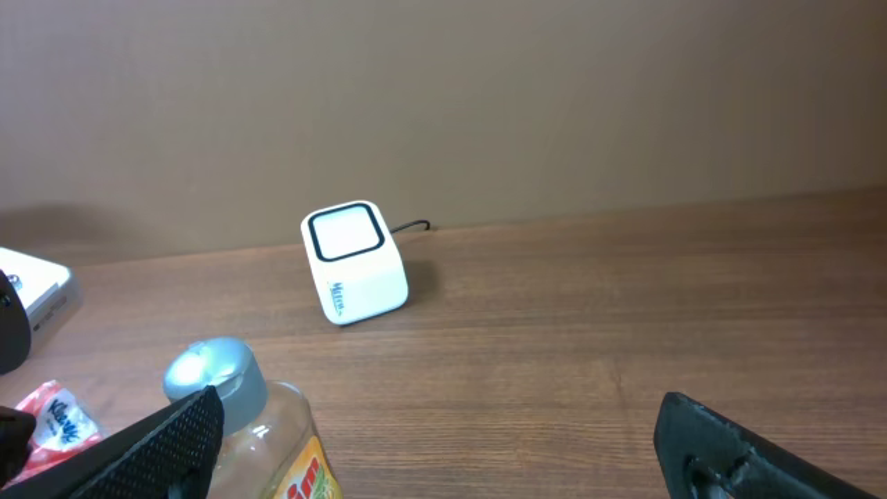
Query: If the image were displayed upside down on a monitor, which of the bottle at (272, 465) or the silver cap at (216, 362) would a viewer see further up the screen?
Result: the bottle
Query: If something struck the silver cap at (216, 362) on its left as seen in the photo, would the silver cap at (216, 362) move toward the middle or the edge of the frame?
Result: the middle
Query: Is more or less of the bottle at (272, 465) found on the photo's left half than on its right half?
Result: more
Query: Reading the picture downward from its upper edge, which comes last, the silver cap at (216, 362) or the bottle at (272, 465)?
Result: the bottle
